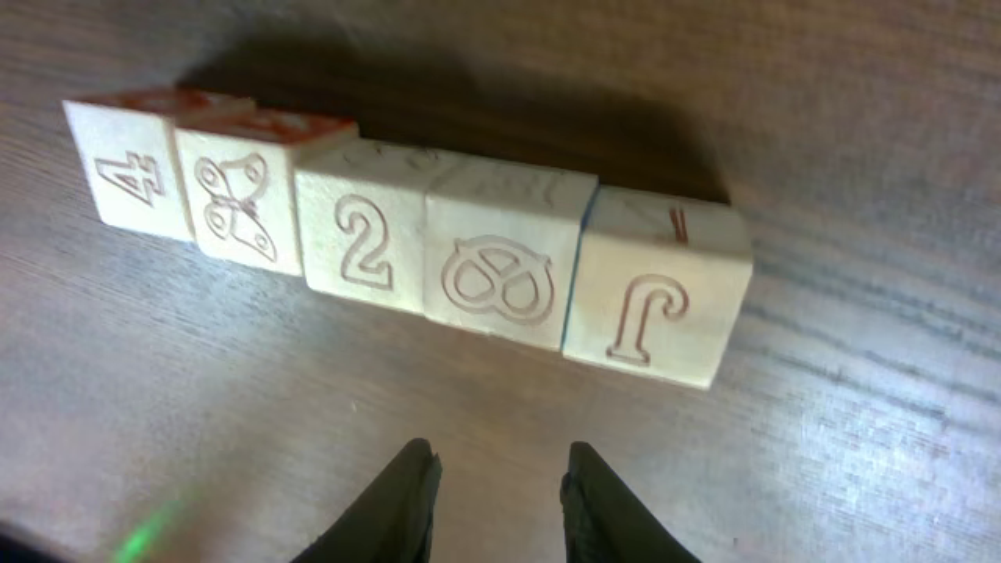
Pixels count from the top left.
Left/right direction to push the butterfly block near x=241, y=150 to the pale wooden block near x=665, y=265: right.
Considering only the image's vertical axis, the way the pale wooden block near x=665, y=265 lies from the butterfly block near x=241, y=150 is down.
